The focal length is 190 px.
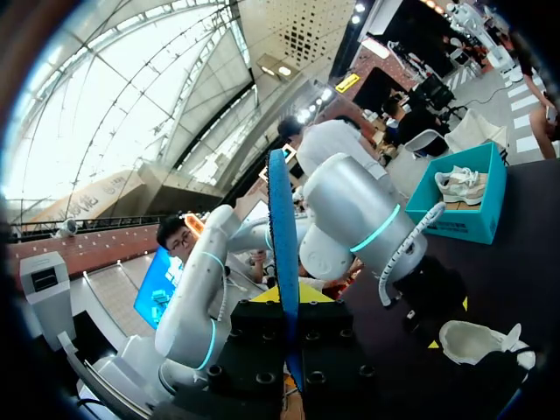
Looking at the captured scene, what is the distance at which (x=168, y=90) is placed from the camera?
9.595 ft

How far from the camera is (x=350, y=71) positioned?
4475mm

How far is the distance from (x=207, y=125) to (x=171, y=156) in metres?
1.522

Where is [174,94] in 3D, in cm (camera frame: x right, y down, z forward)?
(-297.7, -305.1, 316.3)

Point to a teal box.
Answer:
(463,219)

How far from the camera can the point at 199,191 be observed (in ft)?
19.177

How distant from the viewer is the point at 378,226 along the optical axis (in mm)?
208

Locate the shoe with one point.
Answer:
(476, 343)

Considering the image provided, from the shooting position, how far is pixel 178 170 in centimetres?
508.0

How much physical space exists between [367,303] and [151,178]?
5.617 metres

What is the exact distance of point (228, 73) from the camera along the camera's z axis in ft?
13.306

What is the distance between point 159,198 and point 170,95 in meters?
2.917

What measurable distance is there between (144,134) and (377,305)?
5383mm

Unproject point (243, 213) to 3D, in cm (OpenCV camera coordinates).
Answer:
(-195.5, -5.2, 715.4)

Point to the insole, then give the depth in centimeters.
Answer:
(281, 237), 8.4 centimeters

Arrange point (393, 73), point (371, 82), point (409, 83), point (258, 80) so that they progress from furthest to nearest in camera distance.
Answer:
point (258, 80), point (371, 82), point (393, 73), point (409, 83)

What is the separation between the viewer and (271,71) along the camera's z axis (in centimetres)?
488.7

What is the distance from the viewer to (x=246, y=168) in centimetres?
717.3

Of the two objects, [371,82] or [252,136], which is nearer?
[371,82]

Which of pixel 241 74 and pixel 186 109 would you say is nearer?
pixel 186 109
